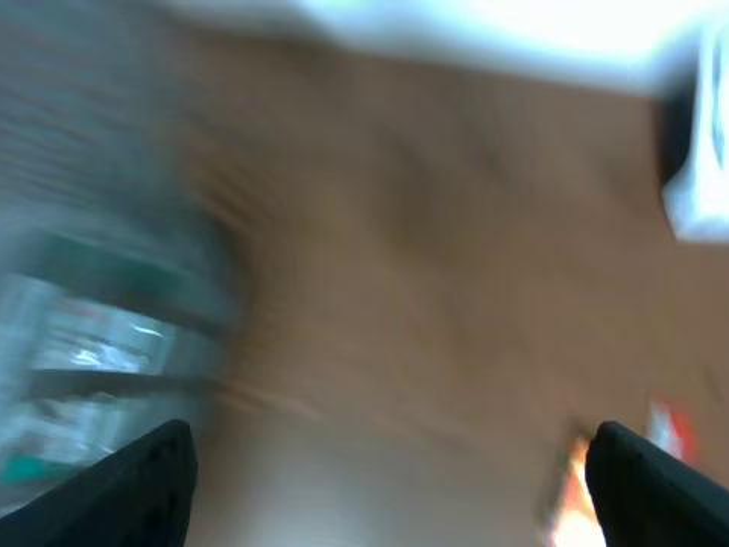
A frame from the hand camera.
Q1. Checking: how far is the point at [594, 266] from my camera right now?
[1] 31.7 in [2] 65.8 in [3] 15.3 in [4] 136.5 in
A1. 3

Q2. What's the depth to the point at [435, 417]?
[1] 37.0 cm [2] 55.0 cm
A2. 1

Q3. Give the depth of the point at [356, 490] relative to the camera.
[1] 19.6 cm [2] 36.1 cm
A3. 2

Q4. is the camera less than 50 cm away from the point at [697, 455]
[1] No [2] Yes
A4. 2

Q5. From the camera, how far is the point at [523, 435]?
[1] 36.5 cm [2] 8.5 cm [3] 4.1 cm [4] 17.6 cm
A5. 1

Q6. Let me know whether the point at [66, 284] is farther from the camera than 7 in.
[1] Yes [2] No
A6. 1

